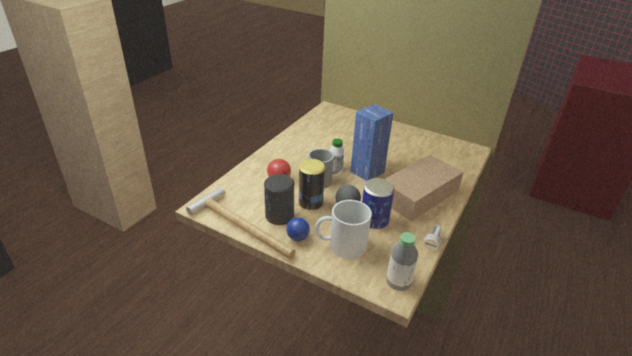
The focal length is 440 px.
Question: How far back from the lens is the ball @ (x=298, y=229) in centimetres?
Answer: 102.6 centimeters

Question: What distance is there between the ball @ (x=298, y=229) and the mug @ (x=346, y=234) in centimetres?
Answer: 11.9 centimeters

Question: Does the mug @ (x=346, y=234) appear closer to the camera than the box @ (x=423, y=186) in this picture?
Answer: yes

Question: Tell me how far it is between the box @ (x=423, y=186) and pixel (x=378, y=220). I need it in centimetres.
Answer: 16.6 centimeters

Question: Is it the case that pixel (x=435, y=246) lies farther from the camera than pixel (x=71, y=253)?
Answer: no

Question: Depth reading at pixel (x=295, y=135) in centimetres?
Answer: 147.1 centimeters

Question: Would pixel (x=260, y=184) be more than 210 centimeters from the camera in this shot?
Answer: no

Question: what depth is pixel (x=378, y=220) at
I need it in centimetres.
Answer: 108.4 centimeters

